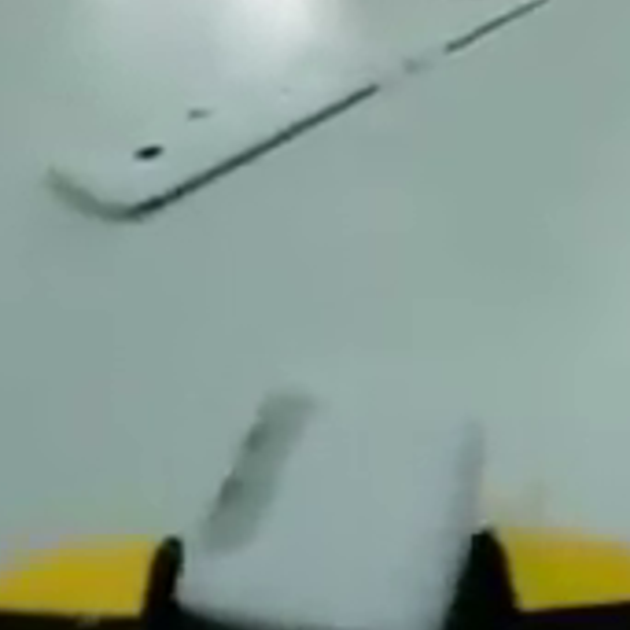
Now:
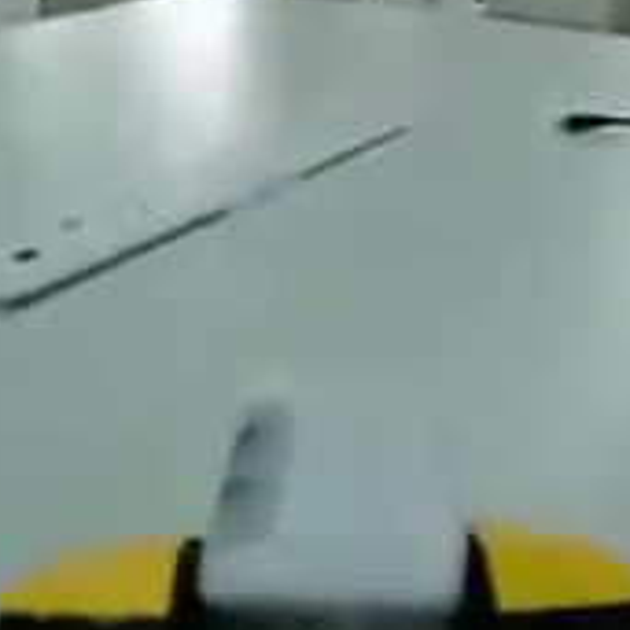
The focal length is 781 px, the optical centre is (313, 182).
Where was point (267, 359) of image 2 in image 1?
[463, 248]
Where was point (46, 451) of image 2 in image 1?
[210, 381]
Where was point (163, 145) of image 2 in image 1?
[284, 28]
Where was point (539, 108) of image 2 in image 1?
out of view
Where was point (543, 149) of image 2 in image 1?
out of view
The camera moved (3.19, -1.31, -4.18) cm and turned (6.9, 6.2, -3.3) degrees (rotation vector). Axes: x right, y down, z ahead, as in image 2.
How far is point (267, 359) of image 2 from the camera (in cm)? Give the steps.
Same point in image 1: (463, 248)
Lens distortion: small
Corrected for the turn = (463, 248) rotated by (-6.9, -6.2, 3.3) degrees = (372, 349)
Disparity in x = 372 - 267 = 105 px
Pixels from centre = 372 - 313 = 59 px
Depth = (focal length × move right - pixels from centre × move ahead) / disparity = (781 × 3.19 - 59 × (-4.18)) / 105 = (2491.39 - (-246.62)) / 105 = 2738.01 / 105 = 26.1 cm
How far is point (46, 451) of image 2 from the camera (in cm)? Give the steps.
Same point in image 1: (210, 381)
Lens distortion: too large to triangulate
Depth by eye ≈ 20.8 cm
